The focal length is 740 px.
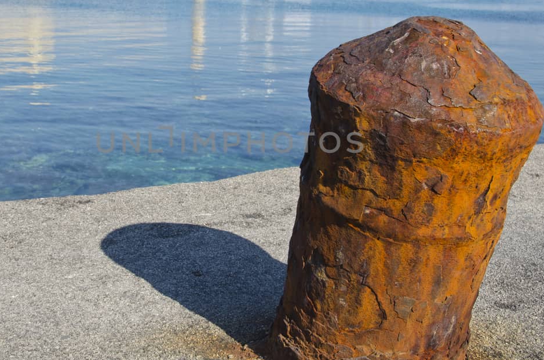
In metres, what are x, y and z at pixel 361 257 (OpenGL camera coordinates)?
(0.31, -0.27, -2.61)

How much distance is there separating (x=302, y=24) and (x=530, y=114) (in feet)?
82.4

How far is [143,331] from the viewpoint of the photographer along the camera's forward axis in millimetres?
3166

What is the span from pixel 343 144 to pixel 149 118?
7.70 m

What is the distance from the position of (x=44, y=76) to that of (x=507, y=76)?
11375 millimetres

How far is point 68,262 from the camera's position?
3.92 m

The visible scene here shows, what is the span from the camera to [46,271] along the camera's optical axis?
12.4 ft

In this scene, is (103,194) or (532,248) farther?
(103,194)

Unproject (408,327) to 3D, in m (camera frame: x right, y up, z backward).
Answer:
(0.48, -0.52, -2.67)

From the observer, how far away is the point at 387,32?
2671 mm

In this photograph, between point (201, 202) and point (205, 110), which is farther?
point (205, 110)

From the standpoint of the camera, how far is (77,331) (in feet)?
10.3

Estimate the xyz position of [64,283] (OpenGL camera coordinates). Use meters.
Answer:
(-1.03, -0.51, -3.65)

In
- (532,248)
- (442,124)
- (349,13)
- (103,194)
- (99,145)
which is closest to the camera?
(442,124)

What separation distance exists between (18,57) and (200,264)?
12.4 metres

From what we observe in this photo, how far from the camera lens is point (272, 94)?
12.1m

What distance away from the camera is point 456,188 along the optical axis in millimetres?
2494

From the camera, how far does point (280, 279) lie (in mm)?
3844

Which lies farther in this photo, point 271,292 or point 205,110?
point 205,110

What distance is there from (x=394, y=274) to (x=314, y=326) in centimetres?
38

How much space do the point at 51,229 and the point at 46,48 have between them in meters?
13.2

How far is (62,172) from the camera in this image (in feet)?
24.0

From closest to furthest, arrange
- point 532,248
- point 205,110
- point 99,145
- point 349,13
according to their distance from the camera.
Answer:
point 532,248
point 99,145
point 205,110
point 349,13
